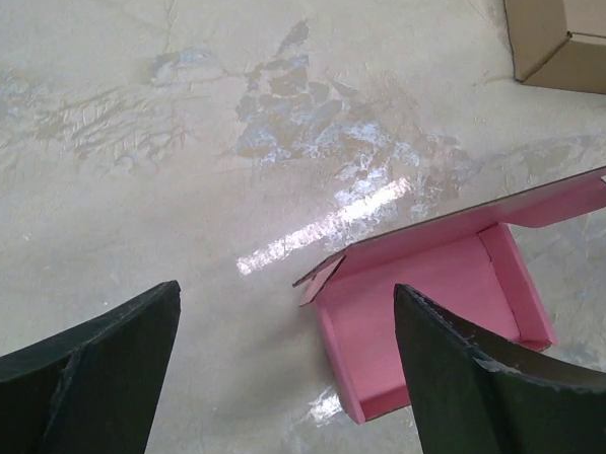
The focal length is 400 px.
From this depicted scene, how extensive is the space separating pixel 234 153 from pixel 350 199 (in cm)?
8.2

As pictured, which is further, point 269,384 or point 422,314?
point 269,384

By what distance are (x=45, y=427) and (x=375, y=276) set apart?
0.668 feet

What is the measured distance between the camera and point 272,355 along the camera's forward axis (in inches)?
9.29

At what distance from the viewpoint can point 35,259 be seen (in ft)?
0.774

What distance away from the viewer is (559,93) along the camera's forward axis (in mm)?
298

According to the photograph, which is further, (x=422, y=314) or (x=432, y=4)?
(x=432, y=4)

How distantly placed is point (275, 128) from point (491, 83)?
0.551 ft

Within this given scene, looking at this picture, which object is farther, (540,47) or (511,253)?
(540,47)

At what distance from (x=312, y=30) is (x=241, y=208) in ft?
0.477

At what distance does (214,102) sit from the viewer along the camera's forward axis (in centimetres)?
27.0

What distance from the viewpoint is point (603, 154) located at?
0.950 feet

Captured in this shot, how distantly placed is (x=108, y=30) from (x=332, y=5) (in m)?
0.163

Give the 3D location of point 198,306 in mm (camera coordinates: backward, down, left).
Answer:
(-238, 48, 63)

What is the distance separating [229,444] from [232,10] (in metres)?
0.290

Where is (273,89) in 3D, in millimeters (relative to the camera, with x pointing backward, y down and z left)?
(-276, -96, 21)

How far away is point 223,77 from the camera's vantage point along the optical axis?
27.5cm

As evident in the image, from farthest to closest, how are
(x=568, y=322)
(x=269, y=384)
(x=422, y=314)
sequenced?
1. (x=568, y=322)
2. (x=269, y=384)
3. (x=422, y=314)

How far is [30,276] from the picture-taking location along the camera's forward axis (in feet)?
0.766

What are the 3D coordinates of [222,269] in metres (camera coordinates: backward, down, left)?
(-0.245, 0.026, 0.049)

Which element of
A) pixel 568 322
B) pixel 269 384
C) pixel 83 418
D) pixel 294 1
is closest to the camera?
pixel 83 418

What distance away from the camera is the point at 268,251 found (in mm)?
250

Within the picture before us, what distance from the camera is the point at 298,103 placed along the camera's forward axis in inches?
10.85
